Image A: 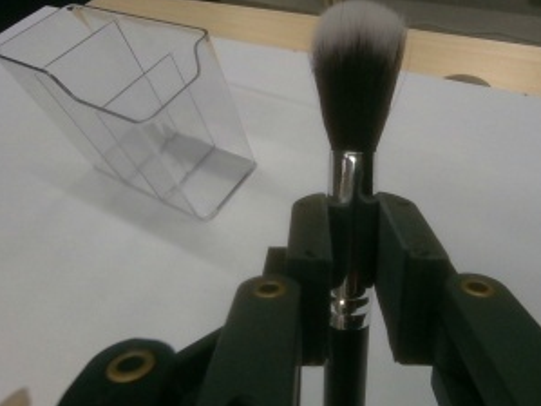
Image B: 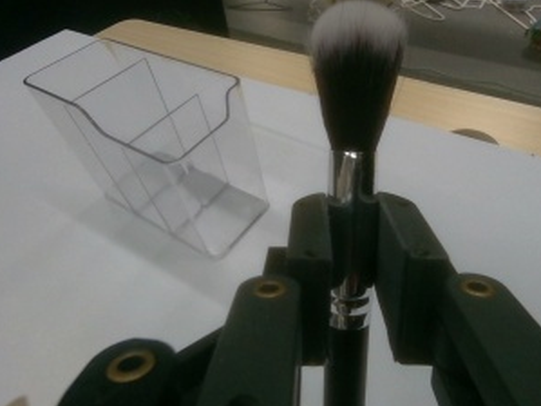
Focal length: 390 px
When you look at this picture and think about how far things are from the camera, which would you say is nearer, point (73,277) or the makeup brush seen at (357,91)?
the makeup brush seen at (357,91)
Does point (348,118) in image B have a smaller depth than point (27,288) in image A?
yes
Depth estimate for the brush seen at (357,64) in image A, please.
3 inches
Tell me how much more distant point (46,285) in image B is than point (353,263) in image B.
8 inches
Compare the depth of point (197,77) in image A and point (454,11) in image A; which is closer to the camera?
point (197,77) in image A
